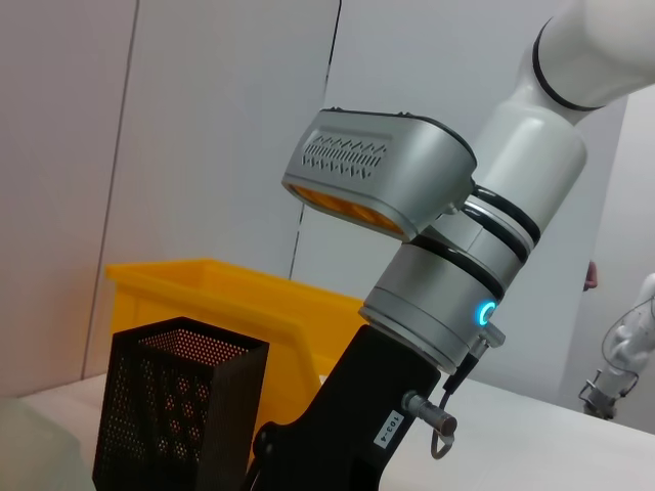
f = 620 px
[request] Depth estimate for the point at (430, 53), please.
1) 85.9 centimeters
2) 49.8 centimeters
[reply] 1
[request] Please give distance of the point at (430, 53) from the point at (638, 231).
1) 80.2 centimeters
2) 173.4 centimeters
[reply] 2
[request] Estimate how far from the lens the point at (255, 140) is.
1) 76.5 centimeters
2) 110.7 centimeters
3) 160.1 centimeters
4) 52.9 centimeters
[reply] 1
[request] The point at (118, 436) or the point at (536, 25): which one is nearer the camera?
1) the point at (118, 436)
2) the point at (536, 25)
[reply] 1
[request] How much farther off is the point at (332, 235) than the point at (183, 428)?
1) 56.1 centimeters
2) 122.7 centimeters
[reply] 1
[request] Estimate how far from the lens the point at (638, 231) is.
1) 154.9 centimeters
2) 226.7 centimeters
[reply] 2
[request] How far is it from the point at (332, 235) over to the point at (183, 428)?
1) 34.4 centimeters
2) 58.2 centimeters
[reply] 2
